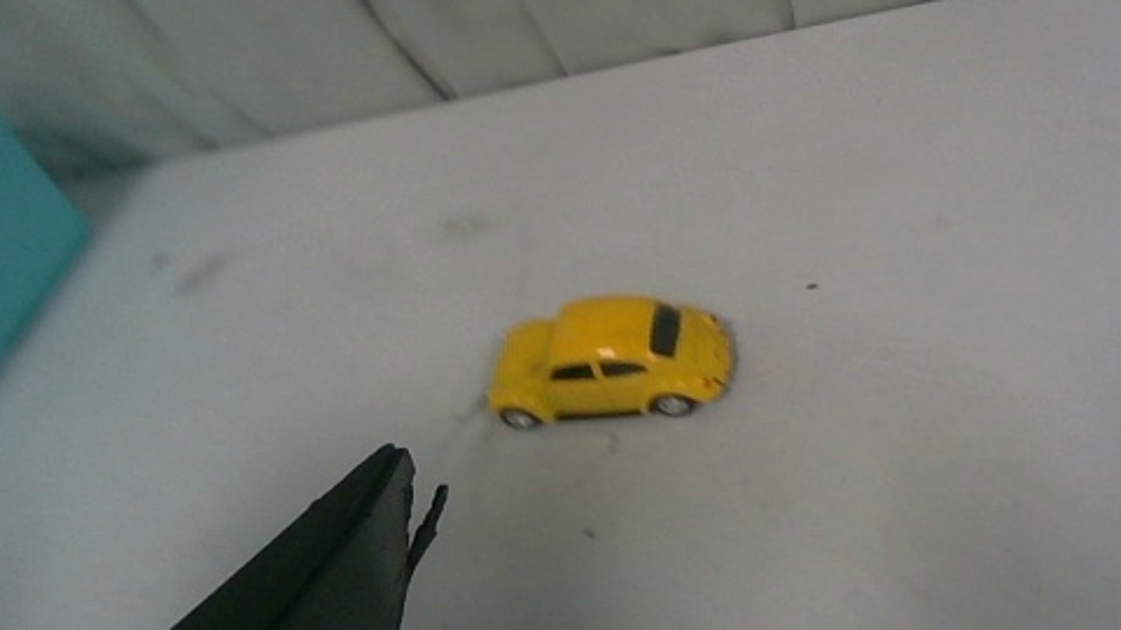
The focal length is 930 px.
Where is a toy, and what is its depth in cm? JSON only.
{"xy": [610, 358], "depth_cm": 35.9}
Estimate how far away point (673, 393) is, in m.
0.36
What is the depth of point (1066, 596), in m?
0.29
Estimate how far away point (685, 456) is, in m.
0.37
